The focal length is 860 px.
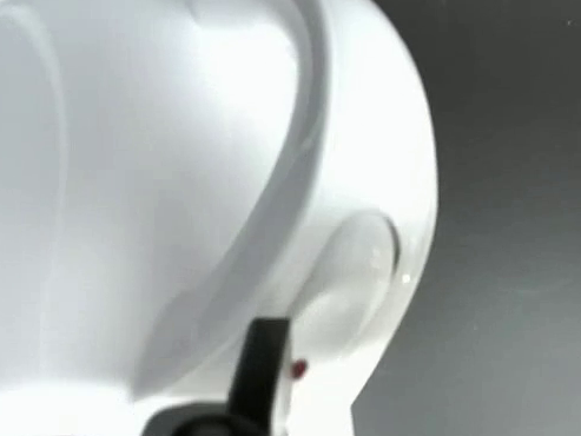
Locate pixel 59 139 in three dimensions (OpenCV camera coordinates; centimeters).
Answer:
(-5.5, -1.9, 21.4)

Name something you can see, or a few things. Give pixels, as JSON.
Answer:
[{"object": "curved handle", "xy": [372, 113]}]

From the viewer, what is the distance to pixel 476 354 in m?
0.469

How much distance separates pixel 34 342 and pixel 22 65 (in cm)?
9.1

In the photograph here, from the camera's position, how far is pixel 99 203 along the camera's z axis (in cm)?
19.9

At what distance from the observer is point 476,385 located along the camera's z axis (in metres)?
0.492

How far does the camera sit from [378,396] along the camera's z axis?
491 mm

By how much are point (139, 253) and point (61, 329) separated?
23 millimetres

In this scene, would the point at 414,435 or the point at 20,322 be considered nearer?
the point at 20,322

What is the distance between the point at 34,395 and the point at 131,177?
56mm

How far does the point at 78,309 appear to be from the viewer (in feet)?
0.598

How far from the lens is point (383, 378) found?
0.478 metres

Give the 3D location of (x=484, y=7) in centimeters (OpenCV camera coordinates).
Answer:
(7.1, -7.7, 31.5)

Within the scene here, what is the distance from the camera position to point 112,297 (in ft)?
0.603

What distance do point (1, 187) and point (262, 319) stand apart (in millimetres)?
86

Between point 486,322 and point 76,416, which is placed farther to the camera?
point 486,322

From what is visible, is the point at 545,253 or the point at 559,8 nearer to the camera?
the point at 559,8

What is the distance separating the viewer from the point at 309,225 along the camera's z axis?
170 millimetres
